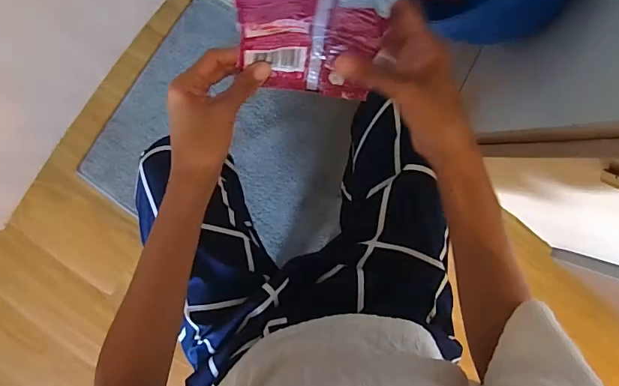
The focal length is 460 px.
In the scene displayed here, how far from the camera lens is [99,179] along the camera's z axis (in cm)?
74.7

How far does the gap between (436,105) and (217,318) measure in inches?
13.91

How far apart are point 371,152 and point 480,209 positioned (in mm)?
255

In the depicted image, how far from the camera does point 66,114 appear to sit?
56.4 cm

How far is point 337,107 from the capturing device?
0.774 metres

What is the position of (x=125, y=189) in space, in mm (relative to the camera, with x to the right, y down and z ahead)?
(-319, -3, 758)

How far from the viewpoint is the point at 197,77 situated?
1.159ft

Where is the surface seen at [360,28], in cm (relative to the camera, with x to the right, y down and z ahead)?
(4.1, -12.3, 33.4)

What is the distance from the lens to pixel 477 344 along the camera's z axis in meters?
0.379

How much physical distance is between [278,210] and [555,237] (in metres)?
0.478

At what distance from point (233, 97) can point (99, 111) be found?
475 millimetres

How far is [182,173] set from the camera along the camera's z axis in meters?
0.346

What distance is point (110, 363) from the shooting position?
0.345 metres

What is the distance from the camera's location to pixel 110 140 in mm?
740

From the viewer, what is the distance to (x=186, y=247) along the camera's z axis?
359 millimetres

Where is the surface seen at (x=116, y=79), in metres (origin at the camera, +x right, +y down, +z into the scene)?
(-0.327, -0.191, 0.721)

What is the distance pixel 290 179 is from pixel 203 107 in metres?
0.436

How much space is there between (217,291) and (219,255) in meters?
0.043
